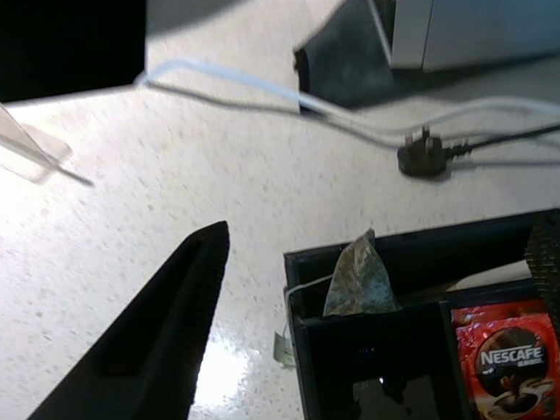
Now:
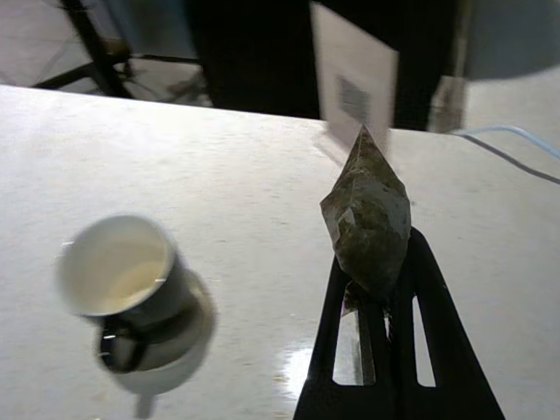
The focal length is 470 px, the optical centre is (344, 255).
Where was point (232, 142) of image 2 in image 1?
out of view
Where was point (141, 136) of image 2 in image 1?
out of view
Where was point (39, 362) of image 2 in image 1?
out of view
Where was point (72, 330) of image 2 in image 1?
out of view
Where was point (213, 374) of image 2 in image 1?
out of view
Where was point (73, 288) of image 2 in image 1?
out of view
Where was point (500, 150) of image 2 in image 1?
[187, 91]
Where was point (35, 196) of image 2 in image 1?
out of view
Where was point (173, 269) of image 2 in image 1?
out of view
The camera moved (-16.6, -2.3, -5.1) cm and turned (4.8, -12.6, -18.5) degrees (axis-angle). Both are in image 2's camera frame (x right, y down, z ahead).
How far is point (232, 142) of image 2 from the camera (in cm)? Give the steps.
Same point in image 1: out of view, so can't triangulate
Depth by eye ≈ 53.5 cm
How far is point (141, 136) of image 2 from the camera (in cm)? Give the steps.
Same point in image 1: out of view, so can't triangulate
Depth by eye ≈ 55.2 cm
